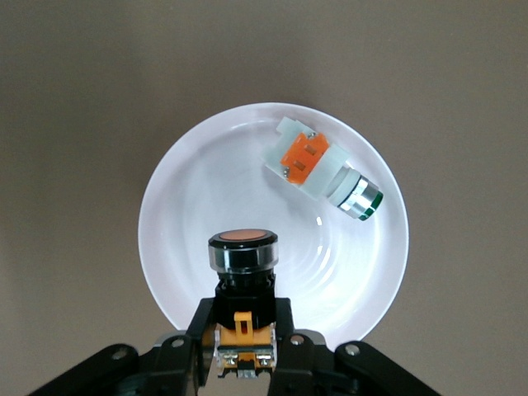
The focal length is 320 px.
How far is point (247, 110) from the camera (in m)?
0.214
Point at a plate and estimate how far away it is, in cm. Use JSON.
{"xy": [340, 270], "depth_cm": 23.1}
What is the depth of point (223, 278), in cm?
15.5
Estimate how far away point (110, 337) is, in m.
0.249
